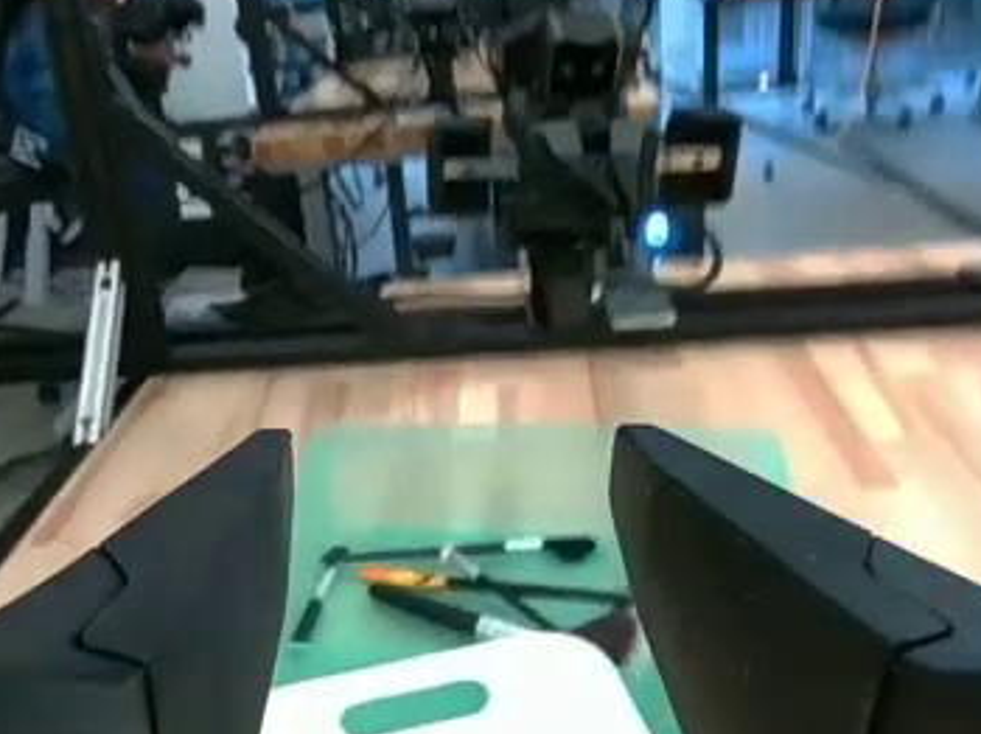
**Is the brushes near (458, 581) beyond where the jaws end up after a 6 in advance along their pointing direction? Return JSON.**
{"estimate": true}

